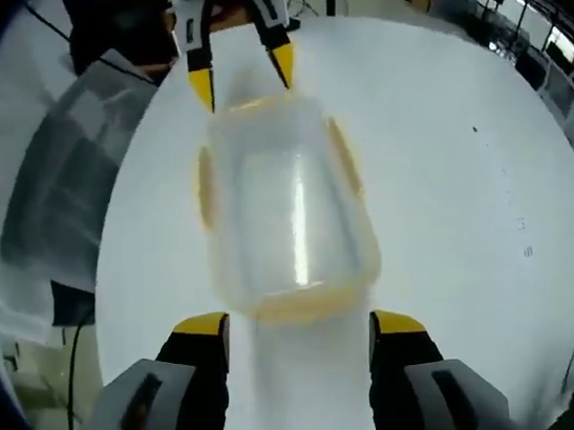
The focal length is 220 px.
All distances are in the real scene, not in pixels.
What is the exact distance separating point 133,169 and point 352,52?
0.451m

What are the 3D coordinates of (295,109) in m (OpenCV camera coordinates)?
(0.010, -0.147, 0.285)

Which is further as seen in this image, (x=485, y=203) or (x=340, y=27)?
(x=340, y=27)

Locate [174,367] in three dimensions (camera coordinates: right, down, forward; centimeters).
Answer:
(-3.8, 5.1, 5.4)

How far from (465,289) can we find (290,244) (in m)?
0.197

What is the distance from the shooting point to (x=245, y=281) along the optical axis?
206 mm

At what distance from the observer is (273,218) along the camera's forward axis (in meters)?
0.227

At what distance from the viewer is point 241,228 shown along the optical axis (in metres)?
0.227

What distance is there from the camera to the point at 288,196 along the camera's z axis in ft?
0.770

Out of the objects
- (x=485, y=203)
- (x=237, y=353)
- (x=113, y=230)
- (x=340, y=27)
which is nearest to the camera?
(x=237, y=353)

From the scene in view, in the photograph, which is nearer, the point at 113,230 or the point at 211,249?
the point at 211,249

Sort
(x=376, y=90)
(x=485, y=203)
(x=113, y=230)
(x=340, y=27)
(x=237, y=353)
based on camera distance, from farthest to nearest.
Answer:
(x=340, y=27) > (x=376, y=90) > (x=113, y=230) > (x=485, y=203) > (x=237, y=353)

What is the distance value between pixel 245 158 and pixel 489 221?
320mm

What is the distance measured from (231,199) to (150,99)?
373mm

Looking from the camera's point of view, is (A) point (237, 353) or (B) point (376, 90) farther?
(B) point (376, 90)

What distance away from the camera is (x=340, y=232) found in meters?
0.213

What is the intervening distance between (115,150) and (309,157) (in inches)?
20.20

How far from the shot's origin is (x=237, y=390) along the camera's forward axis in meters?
0.163

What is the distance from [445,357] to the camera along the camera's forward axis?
147 millimetres

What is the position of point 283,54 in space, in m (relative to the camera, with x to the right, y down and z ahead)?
(-0.005, -0.154, 0.173)

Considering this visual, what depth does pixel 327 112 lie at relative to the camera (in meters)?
0.277

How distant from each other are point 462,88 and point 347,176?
35.9 centimetres

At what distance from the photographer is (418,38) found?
38.6 cm
